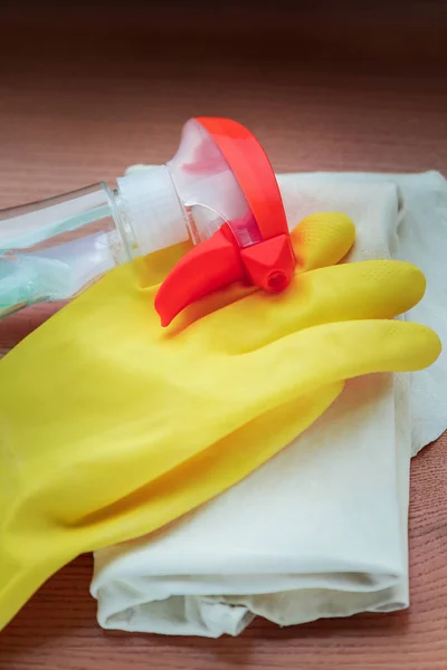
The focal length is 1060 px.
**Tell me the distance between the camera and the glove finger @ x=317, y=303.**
14.4 inches

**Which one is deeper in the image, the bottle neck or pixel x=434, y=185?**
pixel x=434, y=185

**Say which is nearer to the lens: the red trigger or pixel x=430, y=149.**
the red trigger

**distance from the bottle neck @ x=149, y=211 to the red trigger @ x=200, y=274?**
1.3 inches

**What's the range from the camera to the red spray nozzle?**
14.4 inches

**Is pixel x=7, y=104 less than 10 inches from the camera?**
no

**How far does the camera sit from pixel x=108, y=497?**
13.7 inches

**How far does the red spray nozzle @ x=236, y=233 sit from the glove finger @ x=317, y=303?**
1.5 inches

